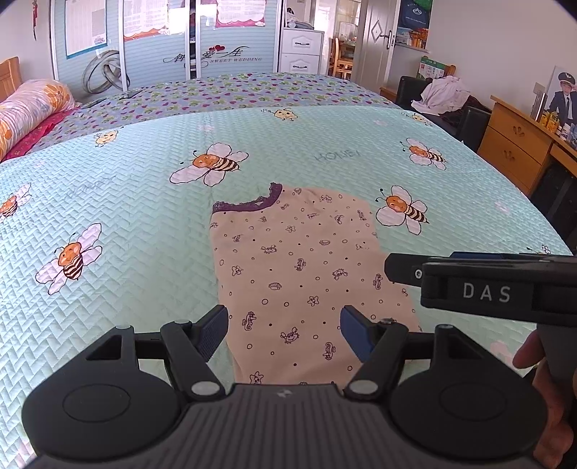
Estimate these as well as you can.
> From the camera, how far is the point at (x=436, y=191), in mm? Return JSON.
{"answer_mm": 516}
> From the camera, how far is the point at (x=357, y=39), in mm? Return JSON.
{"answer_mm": 2550}
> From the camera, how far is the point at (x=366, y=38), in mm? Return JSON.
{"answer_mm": 2302}
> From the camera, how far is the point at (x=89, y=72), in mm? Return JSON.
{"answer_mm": 1492}
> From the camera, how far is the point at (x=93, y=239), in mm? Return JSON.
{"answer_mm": 354}
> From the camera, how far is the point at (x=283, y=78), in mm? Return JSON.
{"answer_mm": 1229}
